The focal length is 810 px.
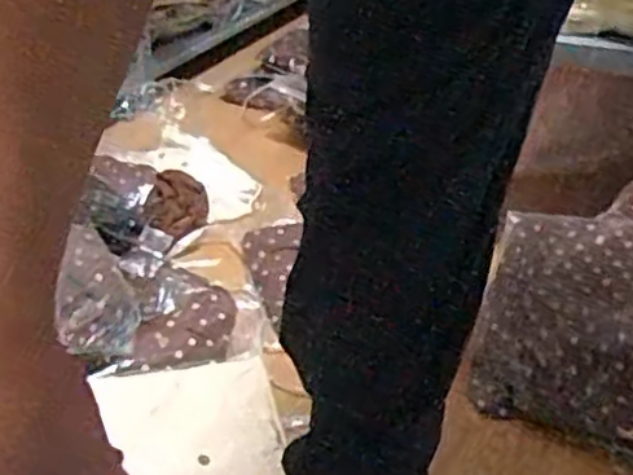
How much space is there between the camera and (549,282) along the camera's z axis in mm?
911

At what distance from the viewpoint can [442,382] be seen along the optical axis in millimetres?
591

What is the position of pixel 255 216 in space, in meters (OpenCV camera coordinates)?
(-0.096, -0.034, 1.242)

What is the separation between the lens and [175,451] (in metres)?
0.815

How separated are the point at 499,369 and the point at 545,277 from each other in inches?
4.40

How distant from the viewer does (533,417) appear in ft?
2.824

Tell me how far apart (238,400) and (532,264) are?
35.5 cm

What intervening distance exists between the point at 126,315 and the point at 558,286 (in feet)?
1.553

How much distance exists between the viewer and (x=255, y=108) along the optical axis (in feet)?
5.181

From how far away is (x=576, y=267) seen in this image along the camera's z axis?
906 millimetres

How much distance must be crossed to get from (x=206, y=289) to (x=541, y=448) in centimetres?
41.7

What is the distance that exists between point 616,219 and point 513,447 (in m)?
0.282

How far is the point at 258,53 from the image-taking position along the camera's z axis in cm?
176.8

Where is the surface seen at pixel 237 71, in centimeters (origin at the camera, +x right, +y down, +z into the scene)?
(-17.6, -36.5, 174.7)

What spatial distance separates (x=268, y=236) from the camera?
45.36 inches

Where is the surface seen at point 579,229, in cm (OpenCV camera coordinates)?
(28.9, -1.2, 94.2)

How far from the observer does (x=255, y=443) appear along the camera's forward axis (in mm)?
846

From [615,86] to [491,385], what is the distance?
602 millimetres
